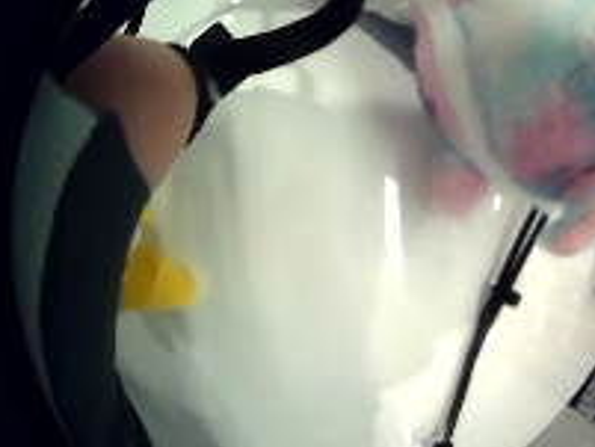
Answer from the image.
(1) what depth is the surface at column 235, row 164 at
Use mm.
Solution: 83mm.
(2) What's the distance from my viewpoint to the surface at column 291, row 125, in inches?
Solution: 3.2in.
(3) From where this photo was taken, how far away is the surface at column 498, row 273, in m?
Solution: 0.091m.
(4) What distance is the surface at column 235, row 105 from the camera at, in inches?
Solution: 3.2in.
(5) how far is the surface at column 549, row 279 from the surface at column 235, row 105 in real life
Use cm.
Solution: 20.7cm.
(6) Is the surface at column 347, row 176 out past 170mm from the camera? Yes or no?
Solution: No.
